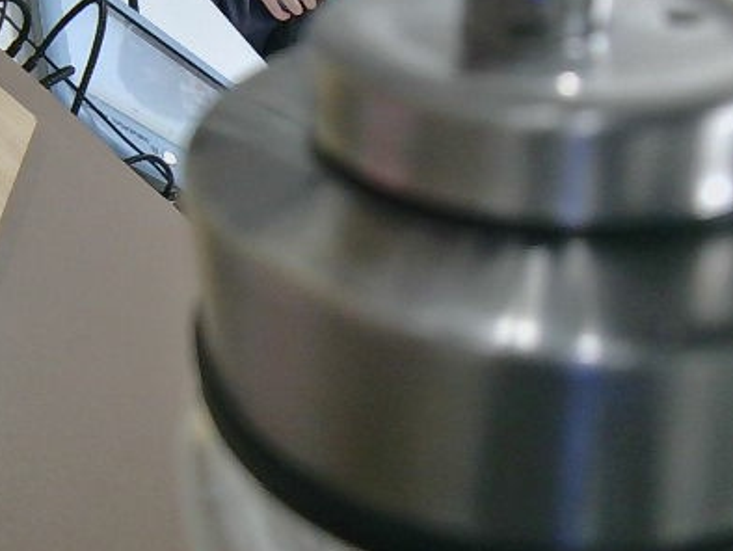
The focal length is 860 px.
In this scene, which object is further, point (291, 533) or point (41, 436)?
point (41, 436)

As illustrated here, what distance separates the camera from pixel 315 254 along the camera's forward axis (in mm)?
273

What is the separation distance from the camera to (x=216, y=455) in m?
0.290

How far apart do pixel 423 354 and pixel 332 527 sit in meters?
0.059

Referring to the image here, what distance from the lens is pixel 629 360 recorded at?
0.237 metres

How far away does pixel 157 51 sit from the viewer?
2.954 feet

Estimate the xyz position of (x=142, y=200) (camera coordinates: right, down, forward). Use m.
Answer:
(-0.151, -0.051, 0.587)

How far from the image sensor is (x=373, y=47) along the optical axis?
0.338 metres

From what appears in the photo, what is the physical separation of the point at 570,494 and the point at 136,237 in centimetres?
39.0

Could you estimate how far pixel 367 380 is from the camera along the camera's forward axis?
0.243 meters

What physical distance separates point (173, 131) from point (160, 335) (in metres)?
0.371

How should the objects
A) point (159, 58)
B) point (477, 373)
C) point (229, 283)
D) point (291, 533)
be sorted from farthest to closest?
point (159, 58)
point (229, 283)
point (291, 533)
point (477, 373)

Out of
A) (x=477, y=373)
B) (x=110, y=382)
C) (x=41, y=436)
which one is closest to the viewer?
(x=477, y=373)

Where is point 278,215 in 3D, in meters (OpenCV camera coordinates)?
(-0.031, -0.021, 0.301)

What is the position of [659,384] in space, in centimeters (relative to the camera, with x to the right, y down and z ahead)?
(8.3, 3.1, 24.1)

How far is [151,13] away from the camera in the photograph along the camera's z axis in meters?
1.001

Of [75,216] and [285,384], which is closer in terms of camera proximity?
[285,384]

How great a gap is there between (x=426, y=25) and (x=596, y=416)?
7.47 inches

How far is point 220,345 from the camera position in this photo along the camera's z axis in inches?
11.39

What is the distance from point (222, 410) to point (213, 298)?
39 mm

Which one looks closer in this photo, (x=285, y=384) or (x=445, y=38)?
(x=285, y=384)

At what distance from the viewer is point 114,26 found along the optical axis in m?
0.849

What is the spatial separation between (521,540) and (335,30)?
226 mm
